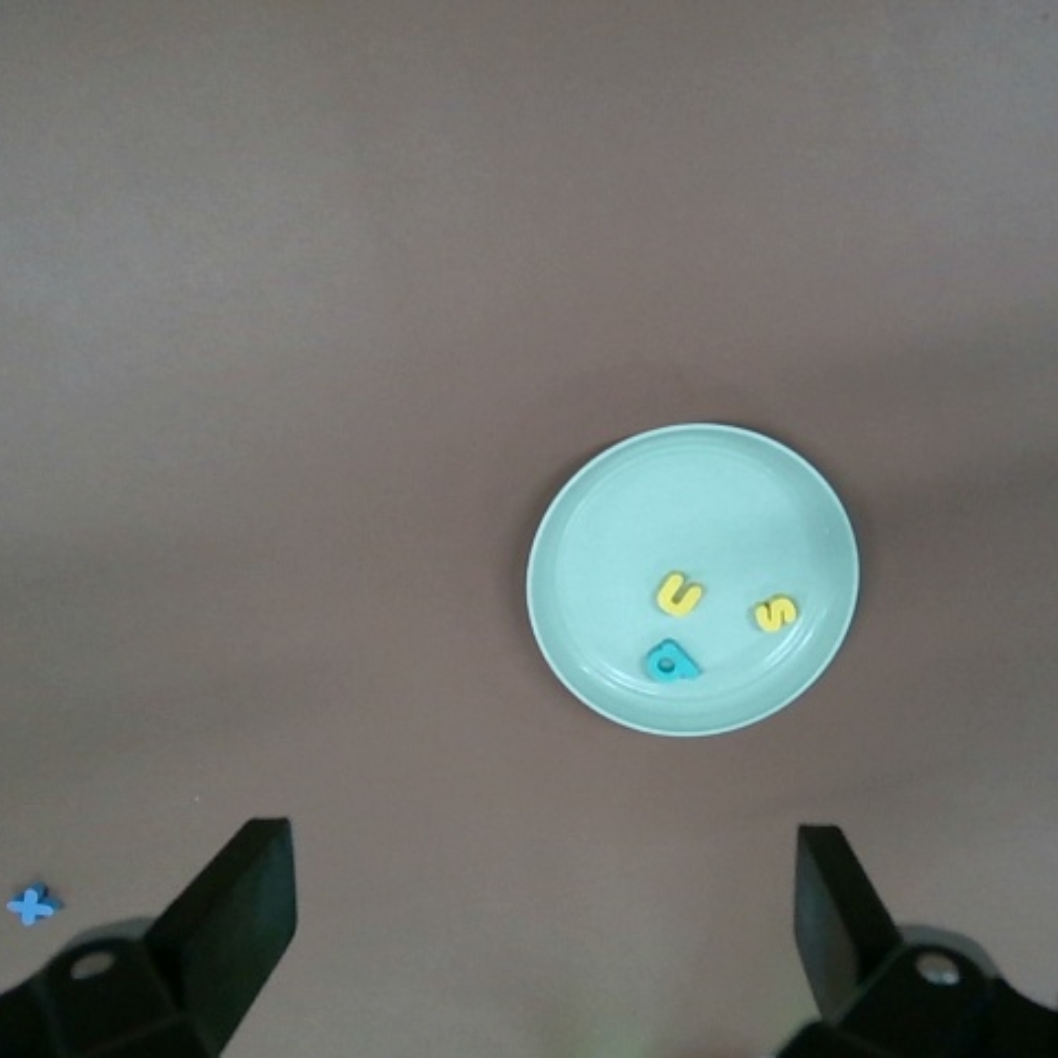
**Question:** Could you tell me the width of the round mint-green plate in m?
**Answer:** Side to side, the width of the round mint-green plate is about 0.197m.

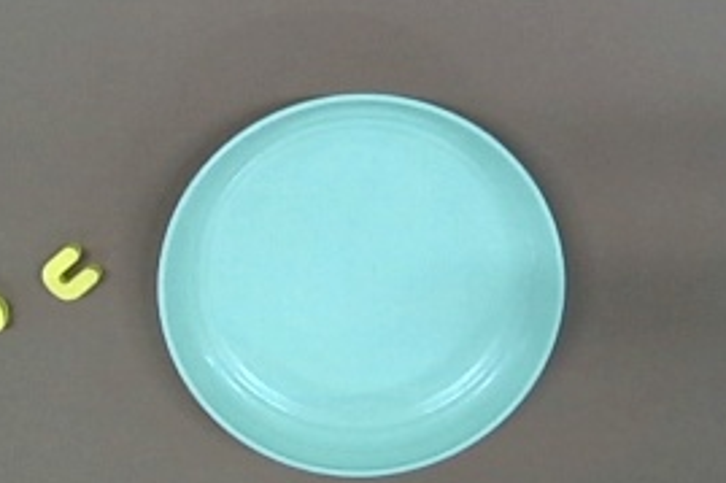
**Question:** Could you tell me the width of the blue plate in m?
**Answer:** Side to side, the width of the blue plate is about 0.197m.

